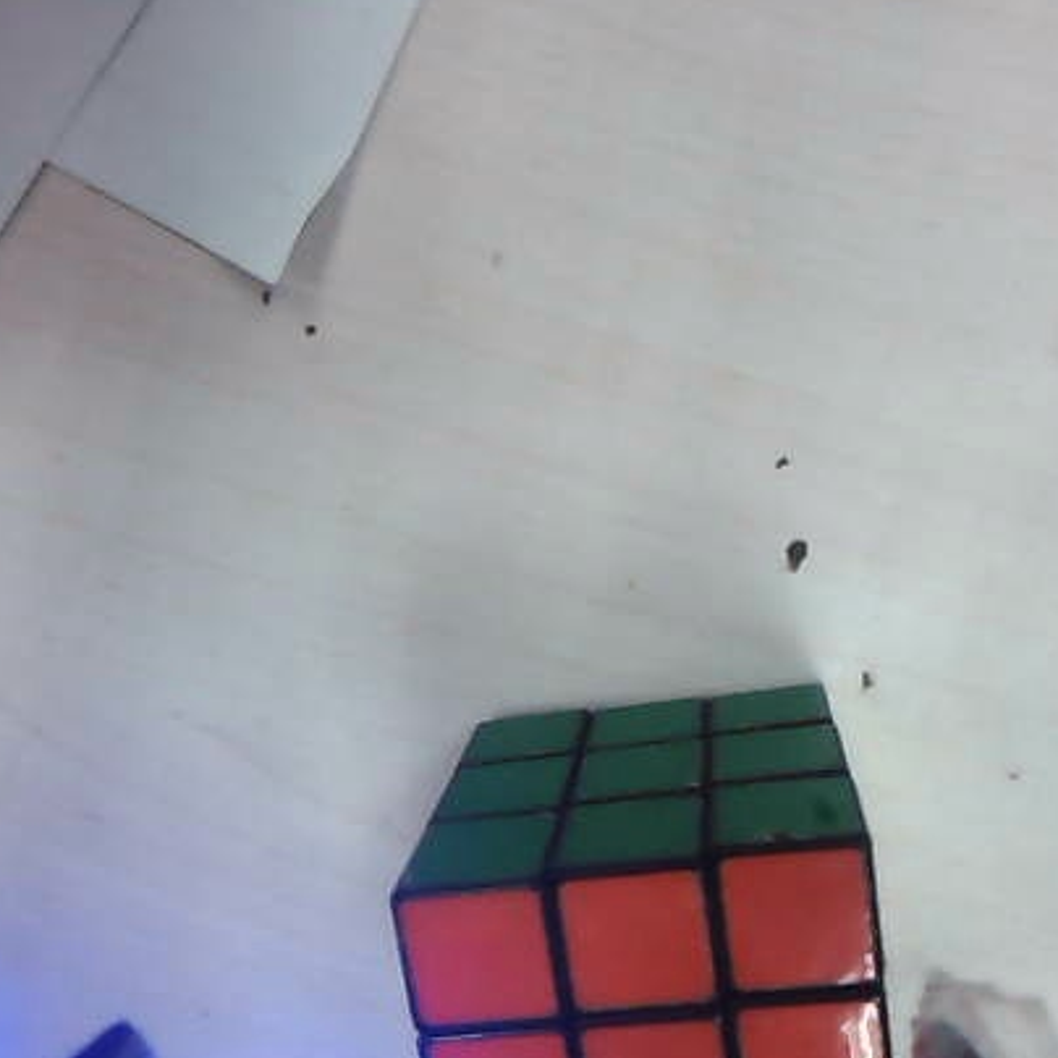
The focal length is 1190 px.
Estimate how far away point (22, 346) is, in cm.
19.0
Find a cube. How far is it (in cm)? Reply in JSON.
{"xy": [637, 902], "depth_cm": 14.0}
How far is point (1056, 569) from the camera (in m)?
0.19
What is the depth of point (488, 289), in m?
0.18
